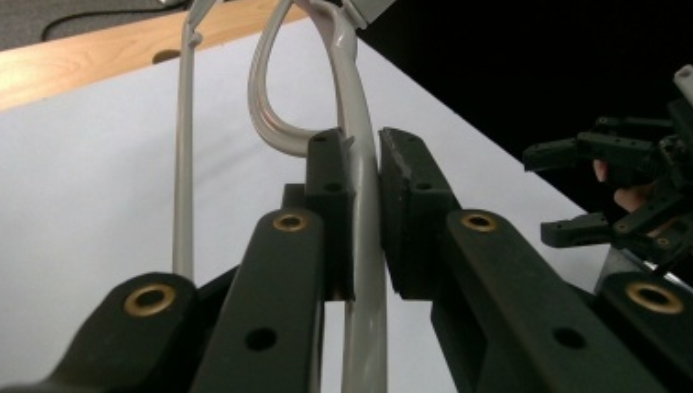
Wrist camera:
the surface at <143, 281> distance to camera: 2.5 inches
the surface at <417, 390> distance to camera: 11.9 inches
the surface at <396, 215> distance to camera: 3.5 inches
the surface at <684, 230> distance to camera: 9.8 inches
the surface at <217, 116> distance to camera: 16.0 inches
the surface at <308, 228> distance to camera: 3.0 inches
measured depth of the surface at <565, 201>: 20.3 inches
